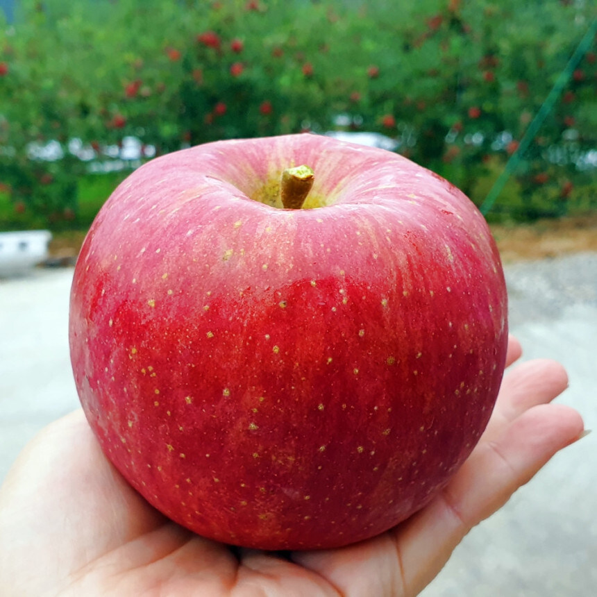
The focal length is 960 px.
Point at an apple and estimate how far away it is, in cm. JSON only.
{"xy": [288, 339], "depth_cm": 19.0}
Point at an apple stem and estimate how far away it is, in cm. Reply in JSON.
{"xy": [296, 186], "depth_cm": 21.6}
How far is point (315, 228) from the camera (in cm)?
19.6
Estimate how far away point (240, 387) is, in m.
0.192
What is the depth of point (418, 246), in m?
0.198
